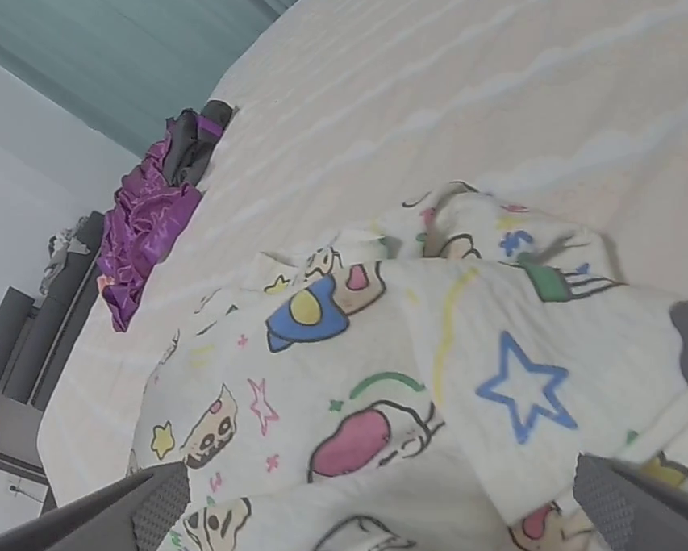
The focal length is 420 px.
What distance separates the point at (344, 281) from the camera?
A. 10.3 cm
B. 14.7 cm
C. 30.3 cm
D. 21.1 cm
B. 14.7 cm

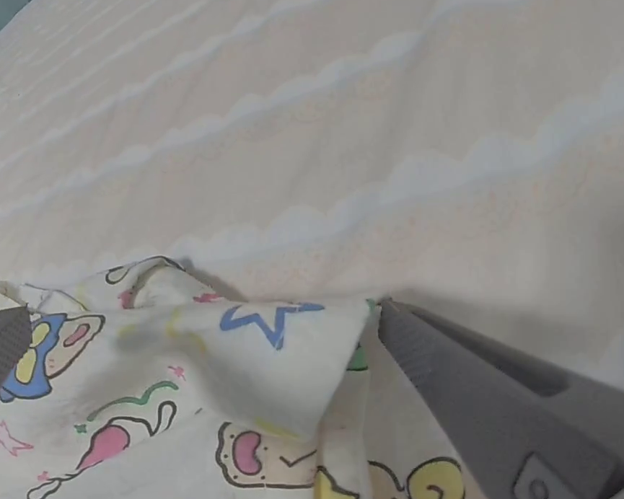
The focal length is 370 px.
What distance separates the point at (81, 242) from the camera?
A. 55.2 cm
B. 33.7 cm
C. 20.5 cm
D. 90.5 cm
C. 20.5 cm

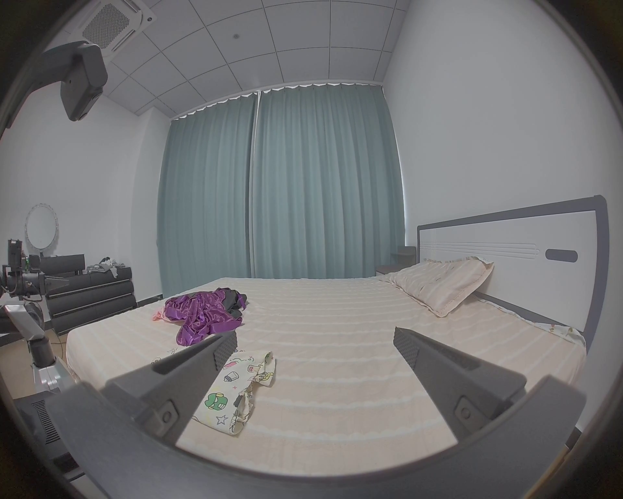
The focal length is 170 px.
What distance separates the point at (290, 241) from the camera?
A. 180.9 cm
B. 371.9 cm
A. 180.9 cm

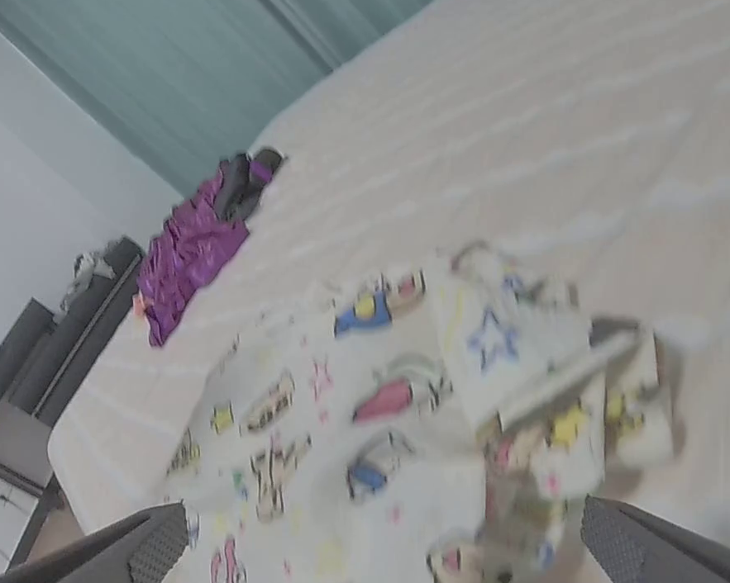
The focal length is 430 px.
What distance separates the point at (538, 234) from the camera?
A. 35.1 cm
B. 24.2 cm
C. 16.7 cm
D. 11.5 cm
B. 24.2 cm

